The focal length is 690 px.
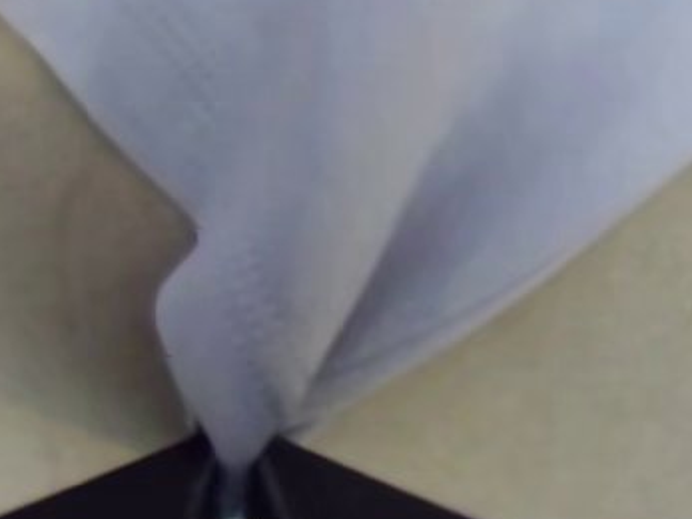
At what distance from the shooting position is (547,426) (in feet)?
0.46

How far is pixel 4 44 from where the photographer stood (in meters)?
0.08

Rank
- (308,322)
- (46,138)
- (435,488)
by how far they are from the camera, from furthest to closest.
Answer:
1. (435,488)
2. (308,322)
3. (46,138)

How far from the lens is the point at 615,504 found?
16.0cm

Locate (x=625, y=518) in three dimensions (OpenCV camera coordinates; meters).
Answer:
(0.077, 0.067, 0.164)

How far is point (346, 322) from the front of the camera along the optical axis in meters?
0.11

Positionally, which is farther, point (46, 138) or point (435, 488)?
point (435, 488)

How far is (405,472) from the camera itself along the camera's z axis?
0.13 metres

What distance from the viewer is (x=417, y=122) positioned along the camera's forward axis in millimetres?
107

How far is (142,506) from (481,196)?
0.07 m

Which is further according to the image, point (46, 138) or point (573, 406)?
point (573, 406)

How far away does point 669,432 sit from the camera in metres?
0.16

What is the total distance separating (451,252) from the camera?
11.6cm

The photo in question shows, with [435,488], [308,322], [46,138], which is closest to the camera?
[46,138]

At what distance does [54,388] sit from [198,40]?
5.8 centimetres

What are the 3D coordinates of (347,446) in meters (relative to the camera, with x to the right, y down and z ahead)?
(0.001, 0.034, 0.123)

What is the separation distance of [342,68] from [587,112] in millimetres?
48

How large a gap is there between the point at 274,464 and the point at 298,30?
2.42 inches

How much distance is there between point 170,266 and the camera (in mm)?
101

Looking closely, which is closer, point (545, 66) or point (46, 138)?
point (46, 138)

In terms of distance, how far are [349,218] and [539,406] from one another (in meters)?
0.06

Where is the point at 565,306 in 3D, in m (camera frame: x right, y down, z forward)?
(0.043, 0.009, 0.130)
